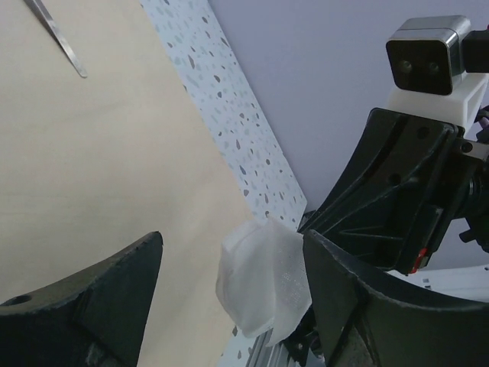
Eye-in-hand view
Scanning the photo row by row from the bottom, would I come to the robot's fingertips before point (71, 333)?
No.
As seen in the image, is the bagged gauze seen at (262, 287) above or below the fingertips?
The bagged gauze seen at (262, 287) appears below the fingertips in the image.
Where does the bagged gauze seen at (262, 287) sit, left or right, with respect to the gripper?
To reach the bagged gauze seen at (262, 287), the hand has to go right.
